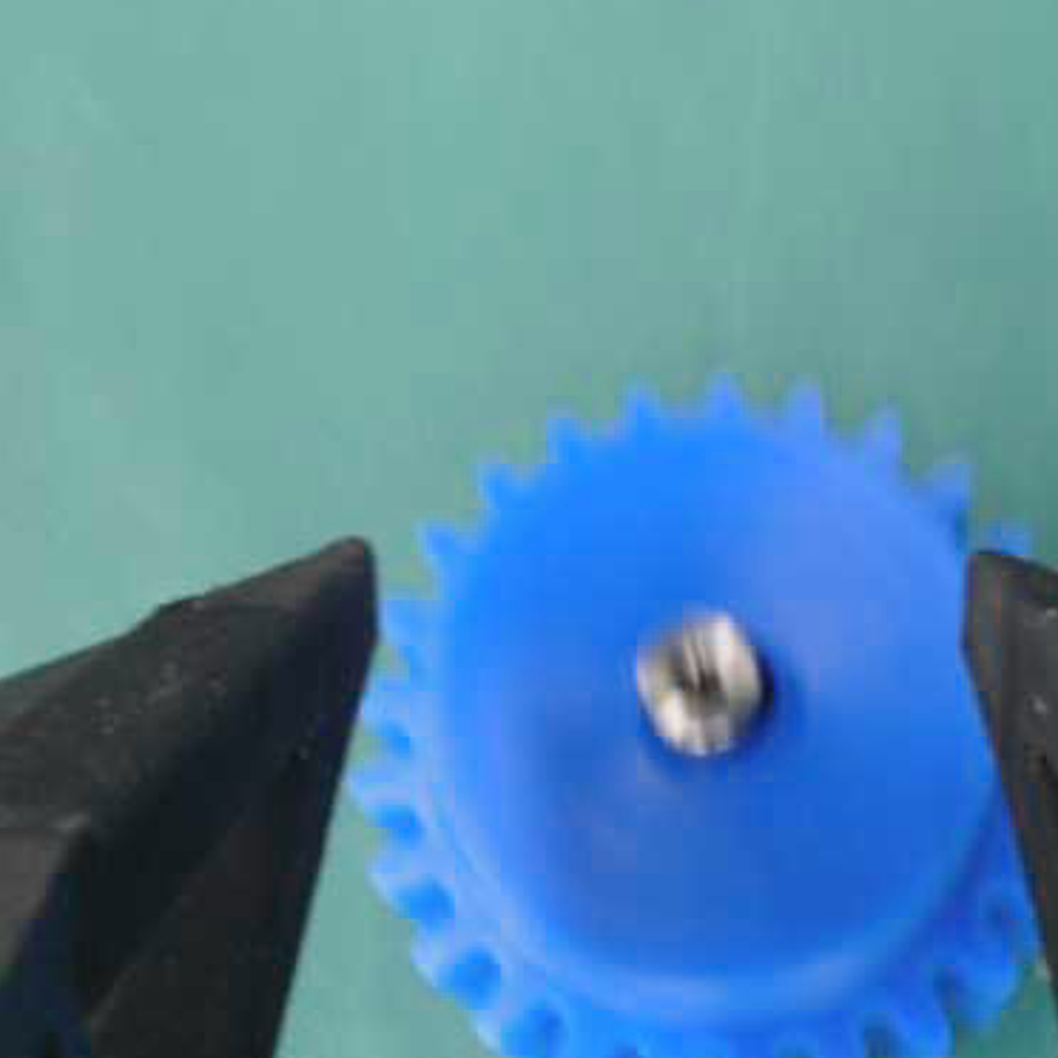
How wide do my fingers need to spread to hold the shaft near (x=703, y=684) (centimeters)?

1.2 centimeters.

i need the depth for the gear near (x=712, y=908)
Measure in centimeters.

17.9 centimeters.

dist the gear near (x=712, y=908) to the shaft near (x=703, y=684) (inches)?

0.9 inches.

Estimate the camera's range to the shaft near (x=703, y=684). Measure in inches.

7.2 inches.

